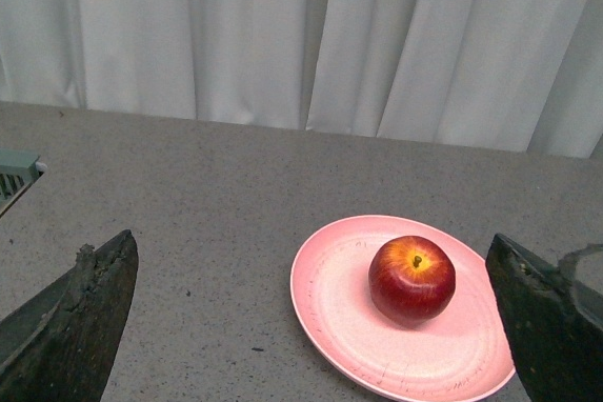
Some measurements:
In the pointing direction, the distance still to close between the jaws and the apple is 21 centimeters.
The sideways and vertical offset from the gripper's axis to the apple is 12 centimeters right and 21 centimeters down.
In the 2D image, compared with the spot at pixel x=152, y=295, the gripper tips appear higher.
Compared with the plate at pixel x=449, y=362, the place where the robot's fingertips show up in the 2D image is higher.
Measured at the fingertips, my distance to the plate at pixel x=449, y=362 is 36 centimeters.
